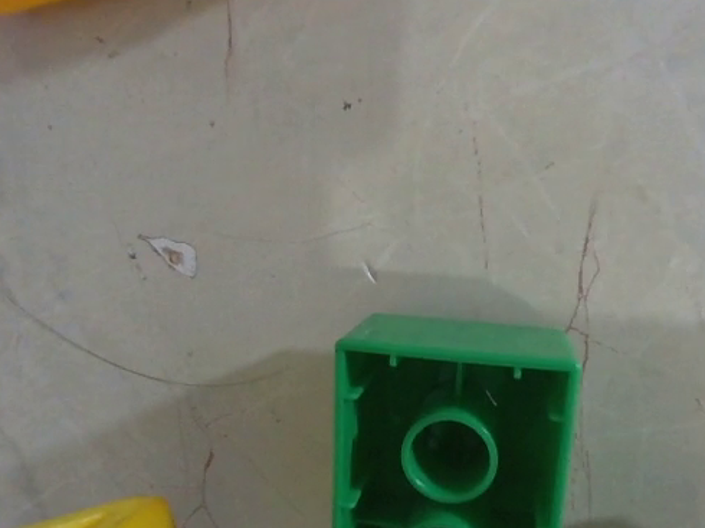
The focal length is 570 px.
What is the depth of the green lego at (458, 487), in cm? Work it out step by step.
True span ≈ 3.1 cm
Edge pixels: (336, 485), (565, 490)
Span in pixels = √((565 - 336)² + (490 - 485)²) = 229 px
Distance = focal length × true span / span in pixels = 570 × 3.1 / 229 = 7.7 cm
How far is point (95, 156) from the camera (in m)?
0.098
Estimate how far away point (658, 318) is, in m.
0.091
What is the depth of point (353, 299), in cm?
9.7
